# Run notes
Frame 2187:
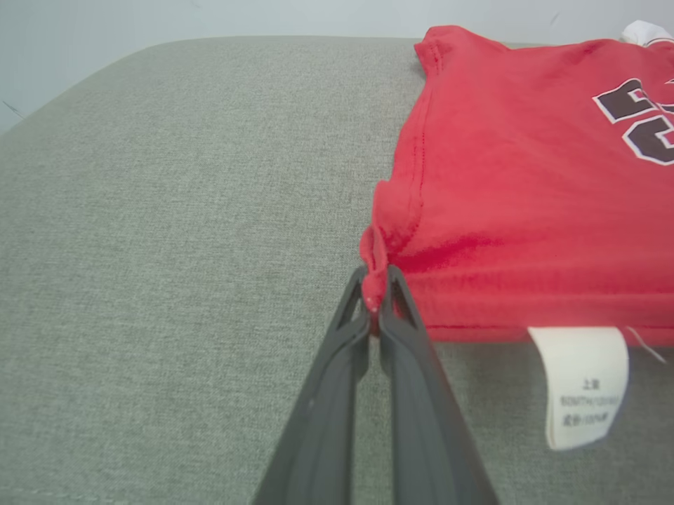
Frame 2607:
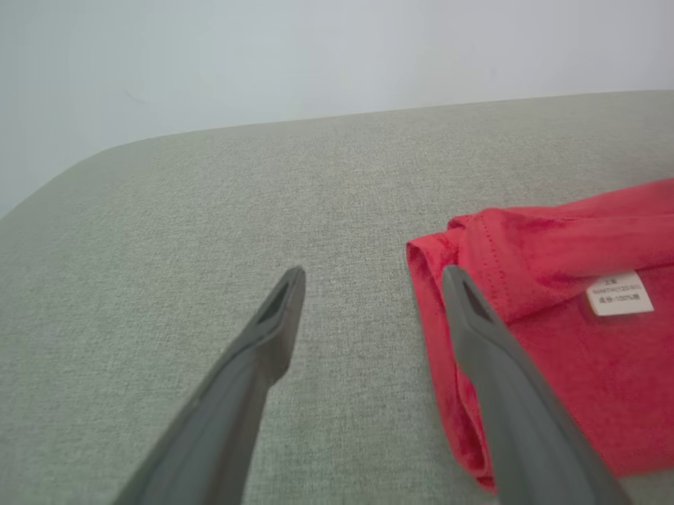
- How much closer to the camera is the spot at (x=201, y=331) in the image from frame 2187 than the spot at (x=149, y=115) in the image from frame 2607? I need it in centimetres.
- 47.6 cm
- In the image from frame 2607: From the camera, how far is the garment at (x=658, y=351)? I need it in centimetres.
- 12.5 cm
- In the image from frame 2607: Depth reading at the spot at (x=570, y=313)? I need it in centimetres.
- 14.4 cm
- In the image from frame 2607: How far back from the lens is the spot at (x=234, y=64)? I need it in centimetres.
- 57.3 cm
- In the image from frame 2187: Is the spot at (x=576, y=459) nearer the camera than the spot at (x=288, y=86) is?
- yep
